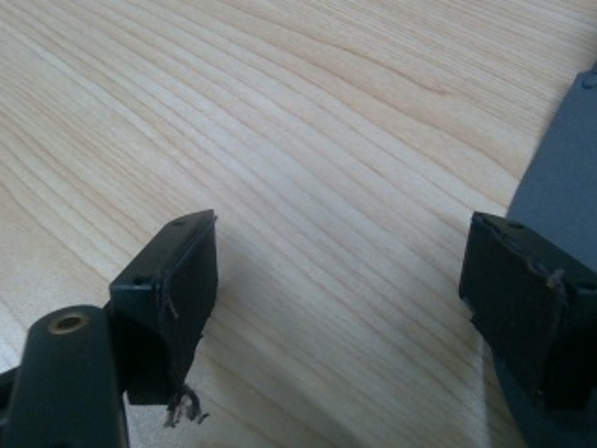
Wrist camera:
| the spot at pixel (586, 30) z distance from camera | 157 millimeters |
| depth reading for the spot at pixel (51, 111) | 139 millimeters |
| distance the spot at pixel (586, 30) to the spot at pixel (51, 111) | 202 millimeters |
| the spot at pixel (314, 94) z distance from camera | 142 millimeters |
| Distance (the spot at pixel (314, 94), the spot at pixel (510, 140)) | 67 millimeters |
